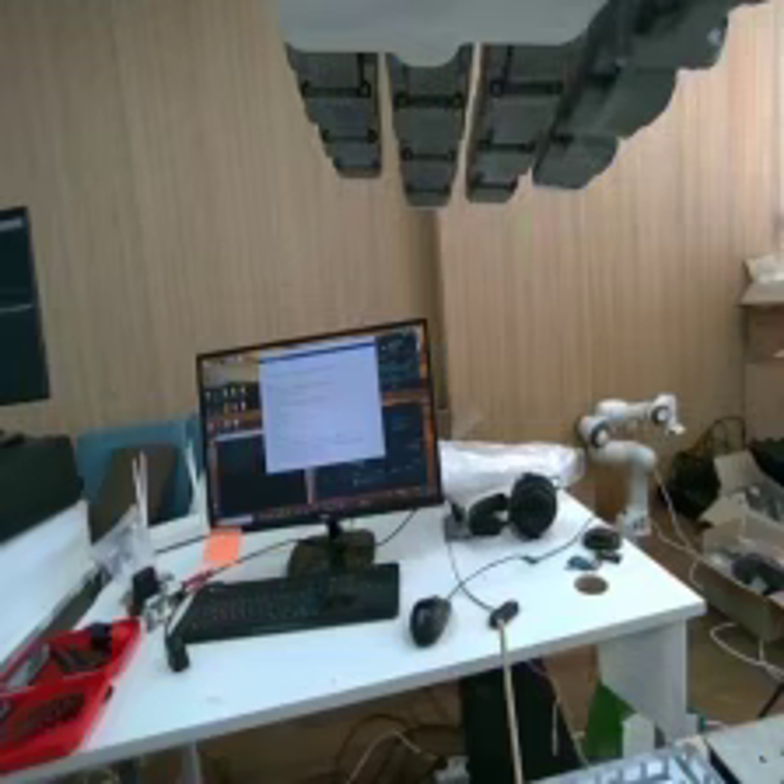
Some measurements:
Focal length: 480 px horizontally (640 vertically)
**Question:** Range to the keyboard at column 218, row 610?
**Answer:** ~94.1 cm

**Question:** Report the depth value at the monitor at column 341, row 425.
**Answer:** ~107.9 cm

